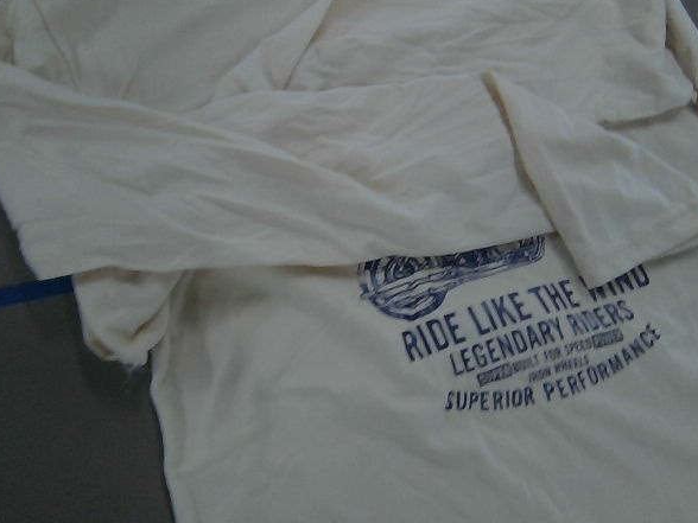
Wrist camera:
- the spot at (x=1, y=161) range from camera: 28.8 centimeters
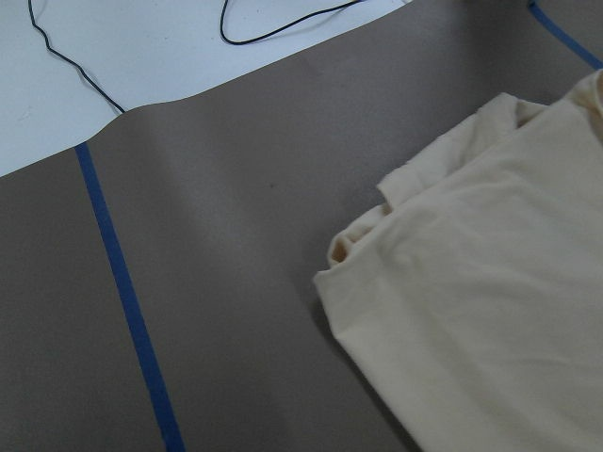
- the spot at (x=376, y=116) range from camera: 34.4 centimeters
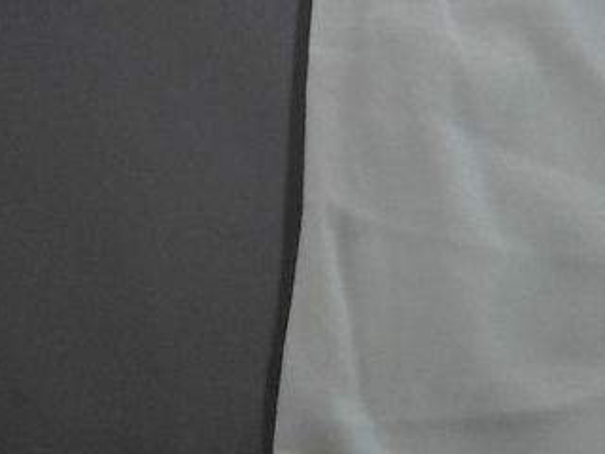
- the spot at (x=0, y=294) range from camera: 16.8 centimeters
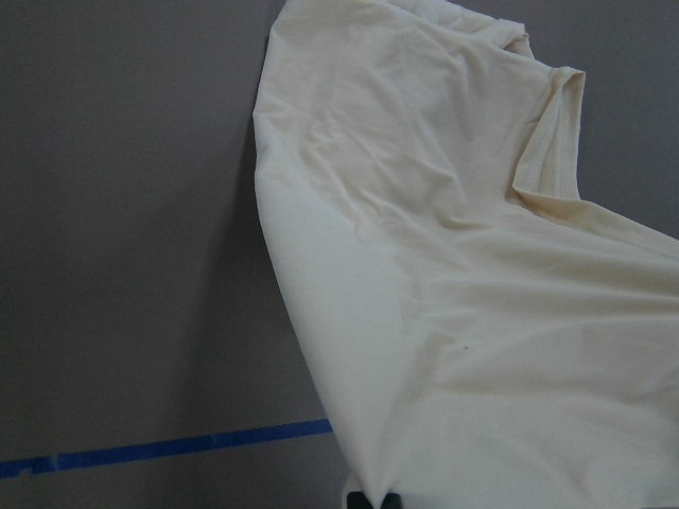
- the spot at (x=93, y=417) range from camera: 31.8 centimeters
